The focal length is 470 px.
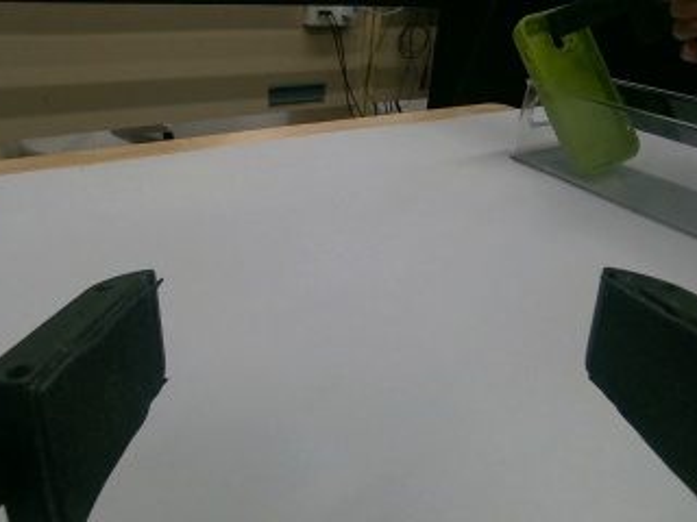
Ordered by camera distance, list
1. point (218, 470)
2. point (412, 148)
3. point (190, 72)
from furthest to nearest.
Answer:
point (190, 72) > point (412, 148) > point (218, 470)

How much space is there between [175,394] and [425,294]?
0.14 m

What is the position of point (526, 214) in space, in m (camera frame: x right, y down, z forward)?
(0.133, -0.035, 0.364)

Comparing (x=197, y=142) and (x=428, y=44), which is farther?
(x=428, y=44)

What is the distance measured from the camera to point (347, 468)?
170 millimetres

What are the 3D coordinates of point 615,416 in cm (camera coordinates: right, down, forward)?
(11.0, 6.5, 20.1)

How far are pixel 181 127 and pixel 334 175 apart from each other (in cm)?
126.1

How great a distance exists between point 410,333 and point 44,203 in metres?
0.27

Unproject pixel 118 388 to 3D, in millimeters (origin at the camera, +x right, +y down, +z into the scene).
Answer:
(-37, 21, 74)

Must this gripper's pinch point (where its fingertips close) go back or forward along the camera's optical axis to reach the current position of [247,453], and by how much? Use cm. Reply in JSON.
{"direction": "forward", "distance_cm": 5.7}

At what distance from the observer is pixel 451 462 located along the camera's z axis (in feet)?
0.58

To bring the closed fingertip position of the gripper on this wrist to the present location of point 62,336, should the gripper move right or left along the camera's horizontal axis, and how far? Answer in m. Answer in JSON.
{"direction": "left", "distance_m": 0.045}

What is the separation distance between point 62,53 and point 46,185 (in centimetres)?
108.4

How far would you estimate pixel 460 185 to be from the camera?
1.319 feet

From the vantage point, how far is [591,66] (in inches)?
18.16

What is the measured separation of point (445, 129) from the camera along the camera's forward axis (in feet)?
1.77

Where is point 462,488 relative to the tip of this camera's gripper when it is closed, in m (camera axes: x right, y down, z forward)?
(0.037, 0.072, 0.053)

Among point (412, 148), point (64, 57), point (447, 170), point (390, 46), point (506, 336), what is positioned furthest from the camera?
point (390, 46)

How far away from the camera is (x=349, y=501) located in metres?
0.16

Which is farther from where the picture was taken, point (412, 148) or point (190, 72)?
point (190, 72)

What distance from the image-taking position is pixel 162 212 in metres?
0.32

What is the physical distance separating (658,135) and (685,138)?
1.7 cm

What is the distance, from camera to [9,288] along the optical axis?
0.782ft

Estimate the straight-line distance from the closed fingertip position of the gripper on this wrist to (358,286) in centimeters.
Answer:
15.2

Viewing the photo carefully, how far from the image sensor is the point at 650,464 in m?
0.18

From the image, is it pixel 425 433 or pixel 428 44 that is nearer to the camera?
pixel 425 433

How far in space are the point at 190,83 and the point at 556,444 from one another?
144.5cm
